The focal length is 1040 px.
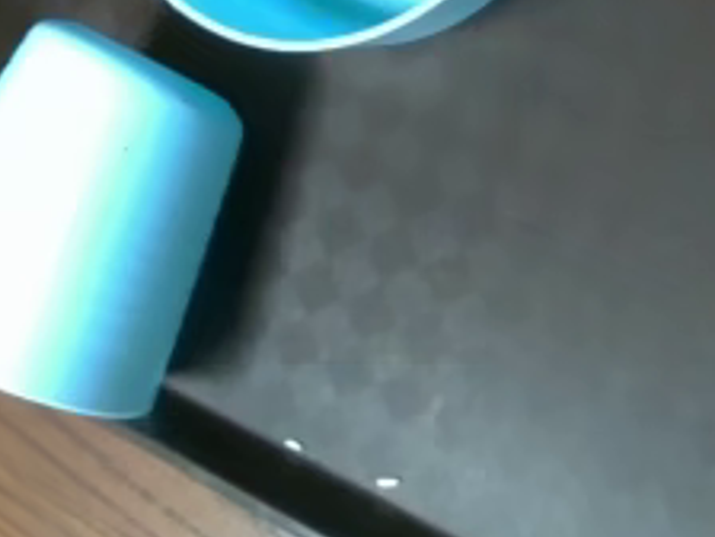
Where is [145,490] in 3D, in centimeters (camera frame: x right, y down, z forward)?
(-6.4, 6.8, 32.1)

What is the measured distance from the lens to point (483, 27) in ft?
0.90

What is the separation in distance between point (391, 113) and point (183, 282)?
72 mm

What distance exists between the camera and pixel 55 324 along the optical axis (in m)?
0.26

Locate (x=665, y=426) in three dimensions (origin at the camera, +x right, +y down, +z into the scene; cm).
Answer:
(7.7, 3.9, 25.1)

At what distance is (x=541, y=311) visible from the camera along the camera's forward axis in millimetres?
265

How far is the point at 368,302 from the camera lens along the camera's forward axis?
28.6 cm

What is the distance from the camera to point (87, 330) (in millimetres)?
264

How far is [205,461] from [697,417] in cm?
13.9

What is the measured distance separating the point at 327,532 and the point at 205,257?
8.7 cm

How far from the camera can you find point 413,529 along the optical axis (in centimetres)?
27.9

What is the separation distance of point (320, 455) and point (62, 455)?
0.09 meters

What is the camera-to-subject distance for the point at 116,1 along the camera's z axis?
1.059 ft

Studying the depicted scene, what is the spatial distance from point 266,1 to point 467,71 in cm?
5.5

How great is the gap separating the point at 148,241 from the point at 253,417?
6.2 centimetres

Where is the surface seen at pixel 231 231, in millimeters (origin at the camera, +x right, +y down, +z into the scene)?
(-35, -10, 305)

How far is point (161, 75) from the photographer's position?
0.27 metres

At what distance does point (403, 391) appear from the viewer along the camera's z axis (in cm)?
28.1
